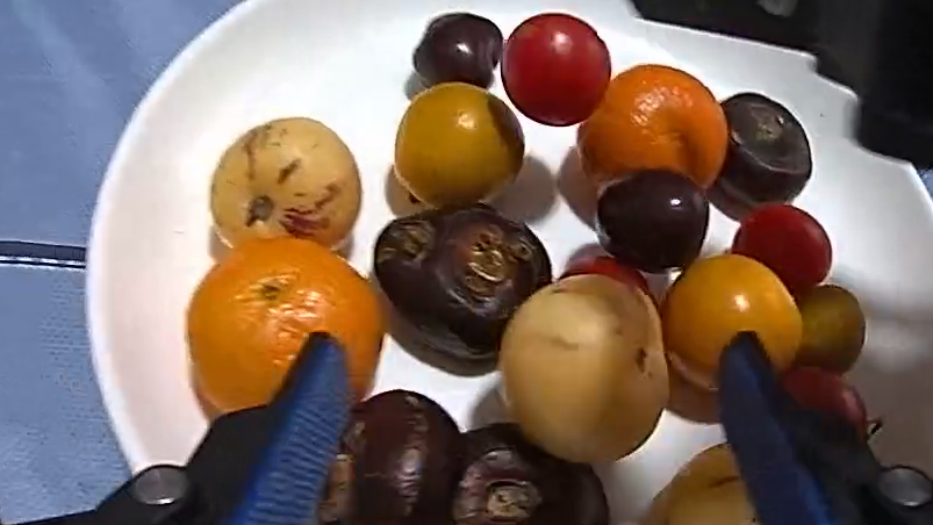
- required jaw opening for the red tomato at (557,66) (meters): 0.031
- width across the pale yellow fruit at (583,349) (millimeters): 34
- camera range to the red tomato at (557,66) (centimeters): 19.7
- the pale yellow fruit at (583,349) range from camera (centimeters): 14.1
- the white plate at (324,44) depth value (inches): 9.2
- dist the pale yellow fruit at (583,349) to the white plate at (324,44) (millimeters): 146
